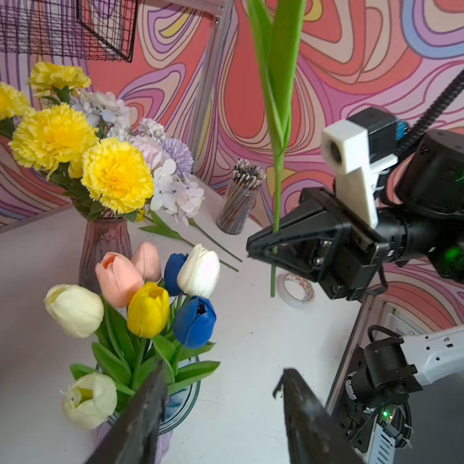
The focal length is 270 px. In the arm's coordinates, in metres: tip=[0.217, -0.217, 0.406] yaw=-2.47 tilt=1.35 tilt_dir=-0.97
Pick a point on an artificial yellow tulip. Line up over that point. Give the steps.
Artificial yellow tulip: pixel (149, 304)
Where the gripper would land: below the picture
Offset right in the picture ≈ -0.033 m
Offset up in the picture ≈ 0.081 m
Picture right, in the arm's axes = (cos(yaw), sin(yaw)) = (cos(-2.47), sin(-2.47)) = (-0.783, -0.622)
Picture up, in the arm's axes = (-sin(yaw), cos(yaw)) = (0.622, -0.783)
Move = offset right * picture right + offset up * picture up = -0.033 * (-0.783, -0.622) + 0.081 * (0.622, -0.783) = (0.076, -0.043) m
Goal = tip + move = (0.217, -0.217) + (0.076, -0.043) = (0.293, -0.260) m
Distance to move = sqrt(0.076^2 + (-0.043)^2) = 0.087 m
Already lined up (within 0.02 m)? 0.087 >= 0.02, so no
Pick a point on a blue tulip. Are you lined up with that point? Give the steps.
Blue tulip: pixel (192, 325)
Where the gripper would land: below the picture
Offset right in the picture ≈ 0.002 m
Offset up in the picture ≈ 0.071 m
Picture right, in the arm's axes = (cos(yaw), sin(yaw)) = (cos(-2.47), sin(-2.47)) = (-0.783, -0.622)
Picture up, in the arm's axes = (-sin(yaw), cos(yaw)) = (0.622, -0.783)
Move = offset right * picture right + offset up * picture up = 0.002 * (-0.783, -0.622) + 0.071 * (0.622, -0.783) = (0.043, -0.057) m
Goal = tip + move = (0.217, -0.217) + (0.043, -0.057) = (0.260, -0.274) m
Distance to move = sqrt(0.043^2 + (-0.057)^2) = 0.071 m
Lined up (within 0.02 m)? 0.071 >= 0.02, so no
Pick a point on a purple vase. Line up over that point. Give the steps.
Purple vase: pixel (107, 236)
Where the gripper would land: below the picture
Offset right in the picture ≈ -0.126 m
Offset up in the picture ≈ 0.292 m
Picture right, in the arm's axes = (cos(yaw), sin(yaw)) = (cos(-2.47), sin(-2.47)) = (-0.783, -0.622)
Picture up, in the arm's axes = (-sin(yaw), cos(yaw)) = (0.622, -0.783)
Move = offset right * picture right + offset up * picture up = -0.126 * (-0.783, -0.622) + 0.292 * (0.622, -0.783) = (0.280, -0.150) m
Goal = tip + move = (0.217, -0.217) + (0.280, -0.150) = (0.497, -0.367) m
Distance to move = sqrt(0.280^2 + (-0.150)^2) = 0.318 m
Already lined up (within 0.02 m)? 0.318 >= 0.02, so no
